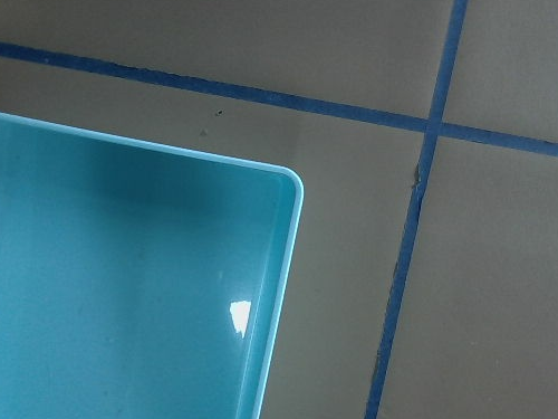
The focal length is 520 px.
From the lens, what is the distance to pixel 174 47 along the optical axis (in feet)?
1.27

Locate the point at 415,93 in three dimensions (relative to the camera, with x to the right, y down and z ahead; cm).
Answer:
(10.3, -8.8, 39.0)

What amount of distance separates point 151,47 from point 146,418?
29.1 cm

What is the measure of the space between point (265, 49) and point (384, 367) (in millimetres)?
267

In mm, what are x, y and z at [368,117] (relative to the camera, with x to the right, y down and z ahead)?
(68, -69, 392)

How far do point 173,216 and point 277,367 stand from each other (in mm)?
147

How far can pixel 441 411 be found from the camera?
0.42 meters

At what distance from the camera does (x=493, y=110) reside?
392mm

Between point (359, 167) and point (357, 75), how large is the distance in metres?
0.07

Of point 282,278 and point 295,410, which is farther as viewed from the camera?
point 295,410

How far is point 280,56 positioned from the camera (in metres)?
0.39

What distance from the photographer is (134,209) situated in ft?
1.30

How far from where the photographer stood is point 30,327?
409mm

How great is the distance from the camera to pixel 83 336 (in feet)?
1.34

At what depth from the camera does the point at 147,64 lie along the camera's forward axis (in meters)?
0.39

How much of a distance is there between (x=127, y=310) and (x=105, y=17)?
0.725 ft

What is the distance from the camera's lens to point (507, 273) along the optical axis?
0.41 m

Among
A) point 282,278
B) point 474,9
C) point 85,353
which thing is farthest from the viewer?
point 85,353

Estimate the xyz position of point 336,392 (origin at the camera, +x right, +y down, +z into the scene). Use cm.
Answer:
(4.7, 15.0, 41.9)

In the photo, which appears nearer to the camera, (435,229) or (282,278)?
(282,278)

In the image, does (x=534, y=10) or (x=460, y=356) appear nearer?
(x=534, y=10)

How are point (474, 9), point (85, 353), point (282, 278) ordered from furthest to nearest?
point (85, 353), point (474, 9), point (282, 278)

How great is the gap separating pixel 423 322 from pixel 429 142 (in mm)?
143
